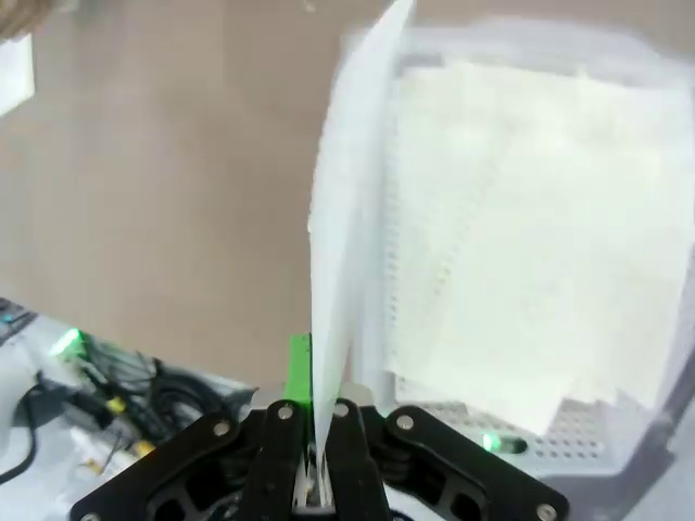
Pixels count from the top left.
In this image, the depth of the point at (304, 243) is roughly 307 mm.
Measured point to point, the point at (156, 188) and the basket at (543, 440) are 396 mm apart.
Checking the point at (198, 76) against the point at (201, 187), the farther from the camera turns out to be the point at (201, 187).
Looking at the point at (83, 474) and the basket at (543, 440), what sits nearer the lens is the basket at (543, 440).
The actual distance between the point at (83, 474) and the point at (198, 76) is close to 1178 mm.
The camera sees the point at (419, 284) at a depth of 259 mm.
The point at (503, 51) lies at roughly 192 mm from the camera.
The distance between the lens and the point at (156, 188) is 328 mm.
